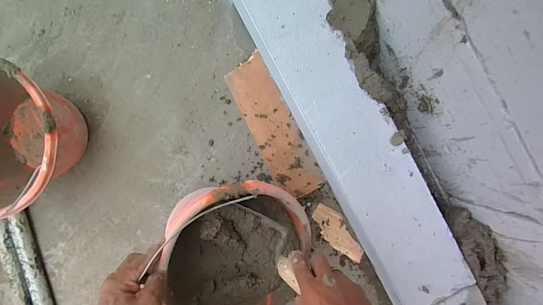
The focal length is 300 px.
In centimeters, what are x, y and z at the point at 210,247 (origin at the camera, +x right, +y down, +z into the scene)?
(-9.9, 15.5, 48.8)

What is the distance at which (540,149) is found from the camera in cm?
26.1

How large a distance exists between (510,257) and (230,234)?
1.248 feet

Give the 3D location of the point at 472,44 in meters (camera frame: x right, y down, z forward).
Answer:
(0.183, -0.099, 0.273)

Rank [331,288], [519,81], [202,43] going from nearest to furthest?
[519,81] → [331,288] → [202,43]

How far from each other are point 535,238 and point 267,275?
36.2 centimetres

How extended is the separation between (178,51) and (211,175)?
0.26 meters

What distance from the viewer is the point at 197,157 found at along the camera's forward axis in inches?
24.13

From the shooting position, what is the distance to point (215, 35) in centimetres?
59.5

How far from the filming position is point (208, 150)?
610 mm

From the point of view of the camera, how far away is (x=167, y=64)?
1.976ft

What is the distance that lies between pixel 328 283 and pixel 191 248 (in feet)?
0.76

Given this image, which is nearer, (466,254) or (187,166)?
(466,254)

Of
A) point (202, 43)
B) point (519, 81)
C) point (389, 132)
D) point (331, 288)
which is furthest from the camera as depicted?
point (202, 43)

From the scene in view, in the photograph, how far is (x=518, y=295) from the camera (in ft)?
1.37

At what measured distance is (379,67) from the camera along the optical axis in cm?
46.9

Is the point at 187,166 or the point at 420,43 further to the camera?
the point at 187,166

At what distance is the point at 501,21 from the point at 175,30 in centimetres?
53.6

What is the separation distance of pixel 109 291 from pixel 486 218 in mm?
471

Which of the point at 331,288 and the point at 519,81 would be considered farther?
the point at 331,288

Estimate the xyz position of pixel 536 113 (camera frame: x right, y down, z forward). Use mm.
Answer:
(219, -33, 247)

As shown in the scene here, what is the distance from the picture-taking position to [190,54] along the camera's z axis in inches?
23.50

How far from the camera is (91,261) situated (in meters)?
0.63
